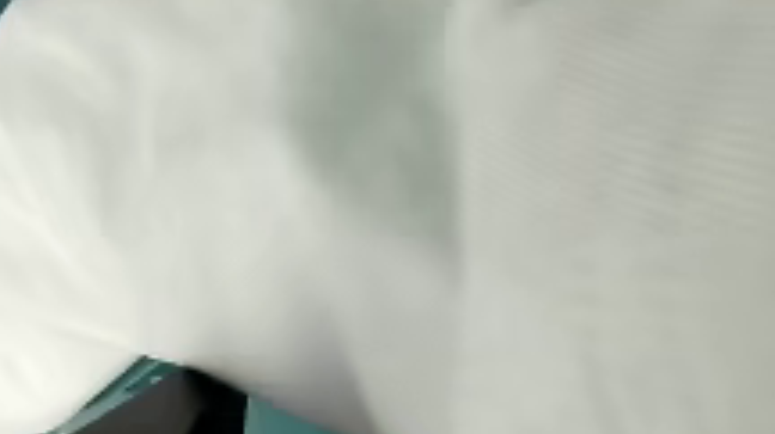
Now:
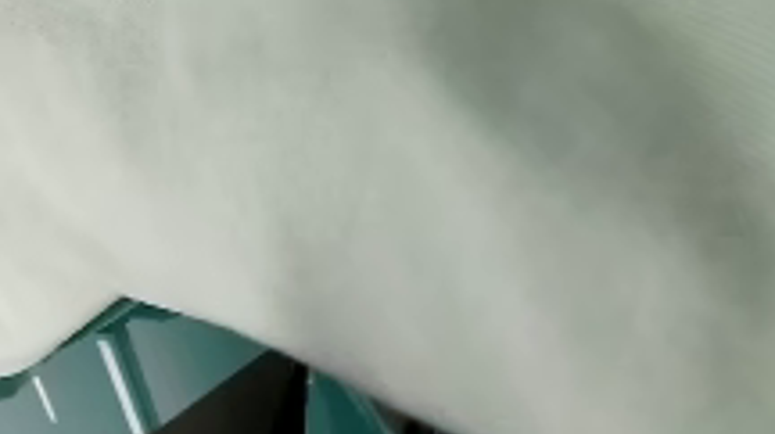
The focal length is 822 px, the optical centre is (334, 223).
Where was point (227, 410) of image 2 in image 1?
on the gripper
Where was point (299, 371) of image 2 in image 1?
on the gripper
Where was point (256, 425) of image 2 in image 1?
on the gripper
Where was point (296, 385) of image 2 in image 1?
on the gripper
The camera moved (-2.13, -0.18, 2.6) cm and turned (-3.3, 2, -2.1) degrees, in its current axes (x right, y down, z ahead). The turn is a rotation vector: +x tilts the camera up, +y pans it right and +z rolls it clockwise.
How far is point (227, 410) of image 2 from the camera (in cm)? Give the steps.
Same point in image 1: it moves with the camera, so can't triangulate
Estimated depth ≈ 12.5 cm
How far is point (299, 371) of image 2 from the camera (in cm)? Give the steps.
Same point in image 1: it moves with the camera, so can't triangulate
Estimated depth ≈ 14.5 cm
